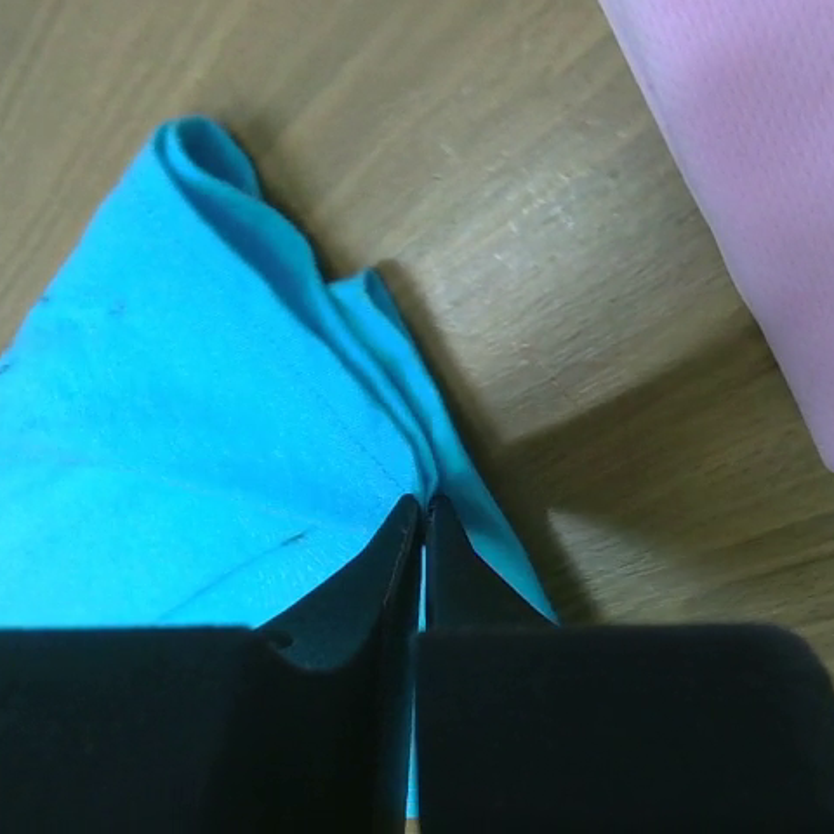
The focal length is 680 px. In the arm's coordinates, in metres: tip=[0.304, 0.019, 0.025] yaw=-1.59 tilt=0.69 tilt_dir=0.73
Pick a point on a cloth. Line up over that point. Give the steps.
Cloth: pixel (831, 125)
Going straight down, the gripper lands at: (444, 492)
Error right in the picture ≈ 0.066 m
Error up in the picture ≈ 0.076 m
Picture right, in the arm's axes = (cos(yaw), sin(yaw)) = (cos(-1.59), sin(-1.59)) = (-0.019, -1.000)
Picture up, in the arm's axes = (-sin(yaw), cos(yaw)) = (1.000, -0.019)
Move = error right × picture right + error up × picture up = 0.066 × (-0.019, -1.000) + 0.076 × (1.000, -0.019) = (0.075, -0.067) m
Target = tip + move = (0.304, 0.019) + (0.075, -0.067) = (0.379, -0.048) m
Length of the move = √(0.075² + (-0.067)²) = 0.101 m
Already lined up (within 0.02 m)? 0.101 ≥ 0.02, so no
